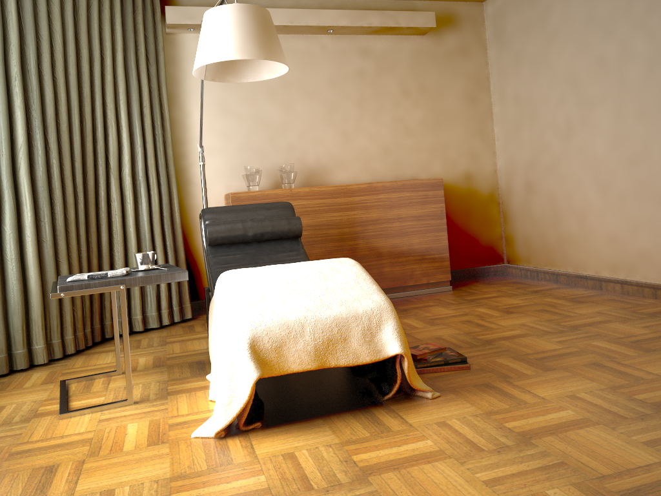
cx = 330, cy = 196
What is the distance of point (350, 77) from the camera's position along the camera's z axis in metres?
4.79

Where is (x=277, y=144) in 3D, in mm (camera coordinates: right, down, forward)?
(-424, -422, 4598)

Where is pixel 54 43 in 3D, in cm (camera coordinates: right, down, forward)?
(-164, -91, 338)

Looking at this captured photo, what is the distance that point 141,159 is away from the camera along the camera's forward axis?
12.8ft

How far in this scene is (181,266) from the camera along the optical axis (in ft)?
13.5

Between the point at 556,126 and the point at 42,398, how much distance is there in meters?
3.81

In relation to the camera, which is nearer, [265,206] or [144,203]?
[265,206]

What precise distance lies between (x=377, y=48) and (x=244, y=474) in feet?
12.8

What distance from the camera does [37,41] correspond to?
3.29 m

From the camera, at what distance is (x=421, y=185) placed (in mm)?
4459

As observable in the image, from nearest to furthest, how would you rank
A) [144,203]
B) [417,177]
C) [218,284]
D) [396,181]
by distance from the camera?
[218,284] < [144,203] < [396,181] < [417,177]

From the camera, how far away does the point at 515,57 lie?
479 cm

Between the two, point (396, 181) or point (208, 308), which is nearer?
point (208, 308)

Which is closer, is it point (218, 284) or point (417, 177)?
point (218, 284)

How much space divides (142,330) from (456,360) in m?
2.31

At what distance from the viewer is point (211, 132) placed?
445cm

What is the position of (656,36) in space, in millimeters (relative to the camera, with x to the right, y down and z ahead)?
(1974, -968, 3449)

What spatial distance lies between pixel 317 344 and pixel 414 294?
8.29ft

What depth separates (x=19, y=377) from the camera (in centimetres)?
292

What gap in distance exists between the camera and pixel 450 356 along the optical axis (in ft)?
8.27

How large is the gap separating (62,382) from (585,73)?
378 centimetres

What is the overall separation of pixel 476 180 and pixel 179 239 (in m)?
2.63

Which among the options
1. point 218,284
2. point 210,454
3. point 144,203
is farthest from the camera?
point 144,203
